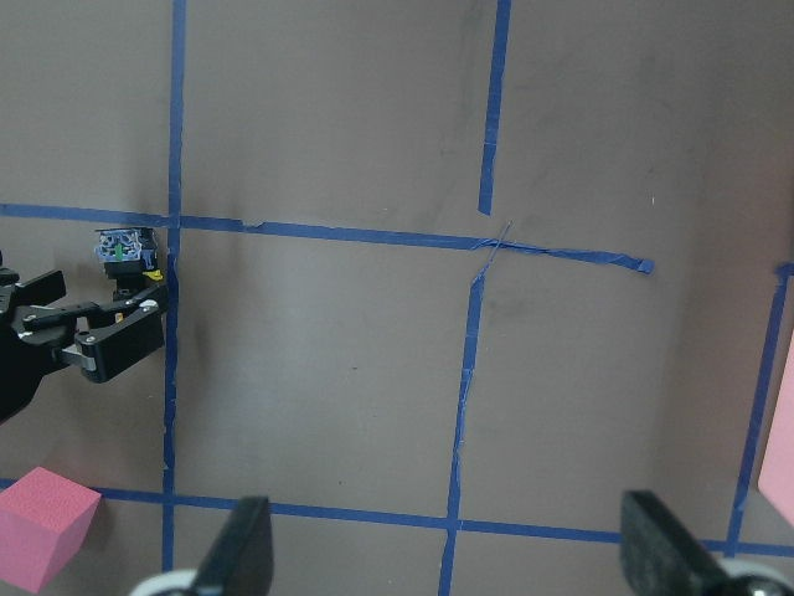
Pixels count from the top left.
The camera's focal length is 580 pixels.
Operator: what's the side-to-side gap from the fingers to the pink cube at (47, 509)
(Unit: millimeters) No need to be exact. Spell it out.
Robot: Left: two hundred ninety-two millimetres.
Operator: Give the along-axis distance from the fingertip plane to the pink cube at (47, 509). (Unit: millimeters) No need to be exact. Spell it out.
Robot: Two hundred seventy-six millimetres.
